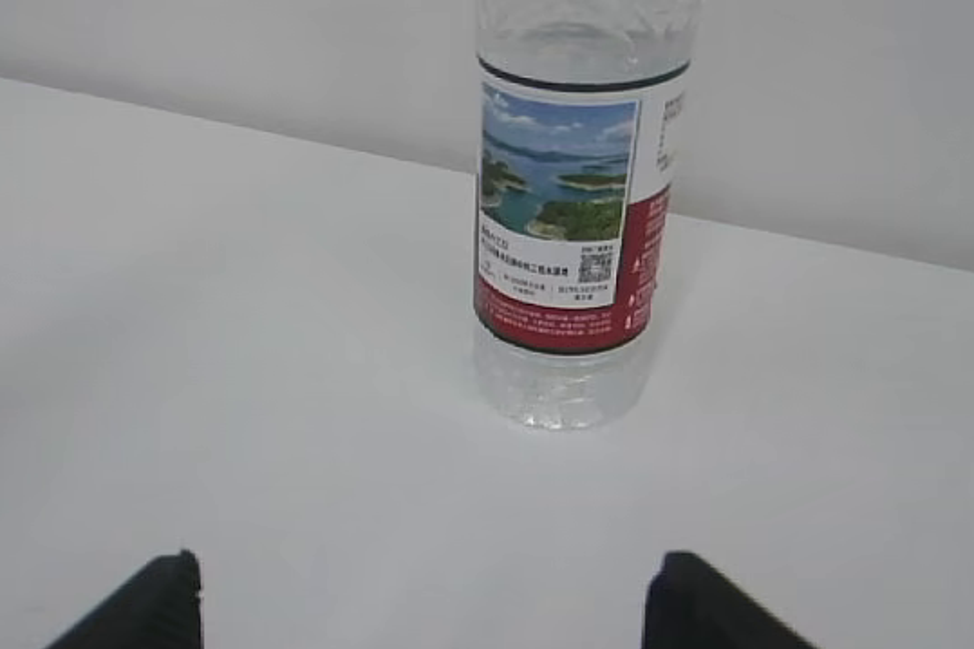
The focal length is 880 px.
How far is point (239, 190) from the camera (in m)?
0.475
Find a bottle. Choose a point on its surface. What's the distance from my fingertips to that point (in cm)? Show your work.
Where the fingertips would meet: pixel (416, 586), depth ≈ 12.1 cm
Bottle: pixel (584, 89), depth ≈ 24.3 cm
Forward = object depth - fingertip depth = 24.3 - 12.1 = 12.2 cm
Right of the fingertips ≈ 4.5 cm
Down from the fingertips ≈ -11.0 cm
Distance = sqrt(forward^2 + right^2 + down^2) = sqrt(12.2^2 + 4.5^2 + (-11.0)^2) = 17.0 cm
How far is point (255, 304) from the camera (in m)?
0.388
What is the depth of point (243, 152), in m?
0.513
